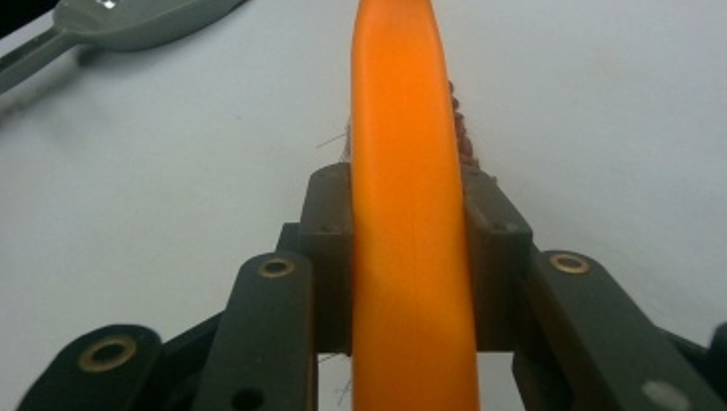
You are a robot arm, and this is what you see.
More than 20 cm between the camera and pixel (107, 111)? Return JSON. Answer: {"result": true}
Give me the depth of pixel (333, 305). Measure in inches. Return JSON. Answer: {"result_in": 3.1}
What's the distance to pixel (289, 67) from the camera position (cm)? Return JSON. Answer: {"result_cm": 32.5}
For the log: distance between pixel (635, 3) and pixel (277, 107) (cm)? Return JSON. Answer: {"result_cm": 24.7}
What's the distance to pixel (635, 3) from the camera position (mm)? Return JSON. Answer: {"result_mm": 282}
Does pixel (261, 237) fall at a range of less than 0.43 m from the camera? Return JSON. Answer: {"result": true}
